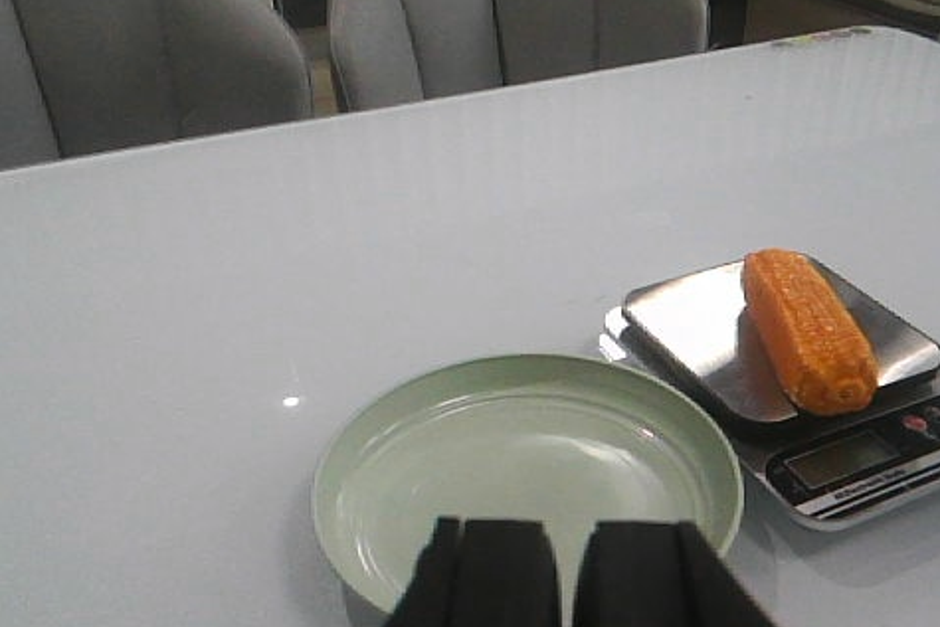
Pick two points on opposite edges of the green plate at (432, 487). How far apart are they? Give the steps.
True size: about 19.7 cm
Opposite edges: (314, 517), (732, 452)
Size in the image = sqrt((732 - 314)^2 + (517 - 452)^2) = 423 px
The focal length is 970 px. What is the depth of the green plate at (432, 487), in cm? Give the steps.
Distance = focal length * true size / size in the image = 970 * 19.7 / 423 = 45.2 cm
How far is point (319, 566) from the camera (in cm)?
44.6
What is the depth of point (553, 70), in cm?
131.0
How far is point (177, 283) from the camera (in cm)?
67.0
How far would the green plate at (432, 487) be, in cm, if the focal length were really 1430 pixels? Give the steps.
Distance = focal length * true size / size in the image = 1430 * 19.7 / 423 = 66.6 cm
